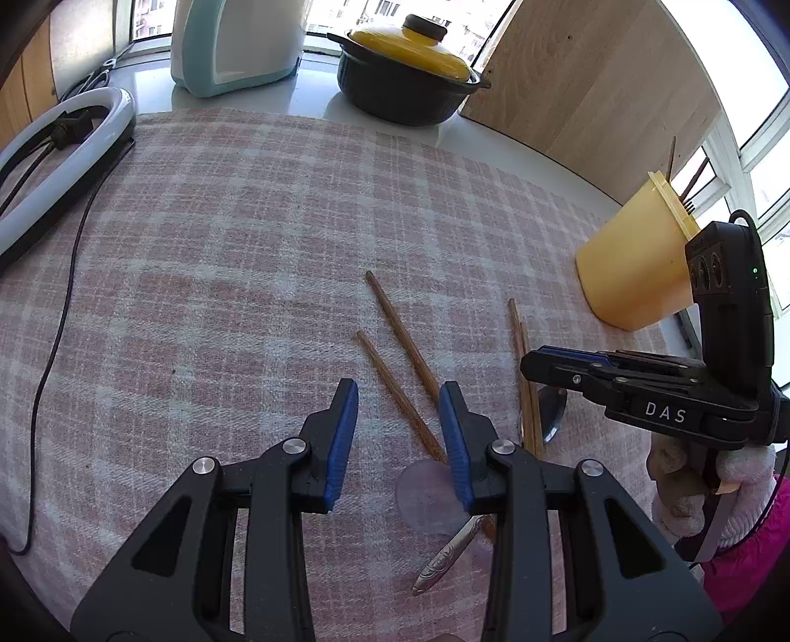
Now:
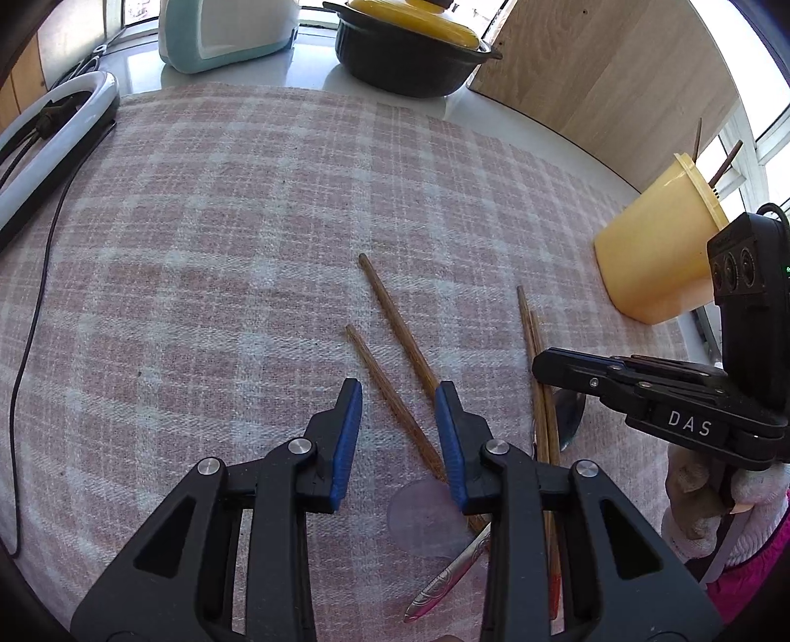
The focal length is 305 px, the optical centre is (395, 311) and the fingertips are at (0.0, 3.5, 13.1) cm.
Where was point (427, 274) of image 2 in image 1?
[424, 288]
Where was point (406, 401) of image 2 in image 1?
[408, 395]
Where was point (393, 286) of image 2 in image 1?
[395, 299]
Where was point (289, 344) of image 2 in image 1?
[308, 347]
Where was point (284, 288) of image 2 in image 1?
[304, 299]
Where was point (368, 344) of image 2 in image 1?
[375, 347]
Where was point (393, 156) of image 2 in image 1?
[393, 183]
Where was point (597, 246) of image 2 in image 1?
[578, 260]
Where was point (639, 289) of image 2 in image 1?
[618, 297]
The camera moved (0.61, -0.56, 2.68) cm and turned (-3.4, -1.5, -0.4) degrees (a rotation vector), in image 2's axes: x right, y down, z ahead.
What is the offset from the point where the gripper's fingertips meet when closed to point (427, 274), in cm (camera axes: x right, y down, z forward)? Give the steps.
Same point in image 1: (424, 288)
Lens distortion: small
Without the rotation = (424, 288) rotated by (3.4, 1.5, 0.4) degrees = (433, 270)
Disparity in x = 433 − 427 = 6 px, too small to triangulate
Estimated depth ≈ 16.8 cm
Right of the camera = (x − centre x) × depth ÷ focal length = (427 − 395) × 16.8 ÷ 305 = 1.8 cm
Down from the camera = (y − centre y) × depth ÷ focal length = (274 − 311) × 16.8 ÷ 305 = -2.0 cm
Offset = (right, down, depth) − fingertips = (1.8, -2.0, 16.8) − (0.0, 3.5, 13.1) = (1.8, -5.5, 3.7) cm
If I closed now, would that point be between the fingertips? no
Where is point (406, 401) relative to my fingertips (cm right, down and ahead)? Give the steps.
Same point in image 1: (408, 395)
Lens distortion: small
Without the rotation = (408, 395) rotated by (3.4, 1.5, 0.4) degrees = (415, 376)
Disparity in y = 376 − 401 = -25 px
Pixels from centre = 376 − 311 = 65 px
Depth = (focal length × move down − pixels from centre × move ahead) ÷ disparity = (305 × (-0.56) − 65 × 2.68) ÷ (-25) = (-170.8 − 174.2) ÷ (-25) = -345 ÷ (-25) = 13.8 cm
Right of the camera = (x − centre x) × depth ÷ focal length = (406 − 395) × 13.8 ÷ 305 = 0.5 cm
Down from the camera = (y − centre y) × depth ÷ focal length = (401 − 311) × 13.8 ÷ 305 = 4.1 cm
Offset = (right, down, depth) − fingertips = (0.5, 4.1, 13.8) − (0.0, 3.5, 13.1) = (0.5, 0.6, 0.7) cm
If I closed now, would that point be between the fingertips? maybe
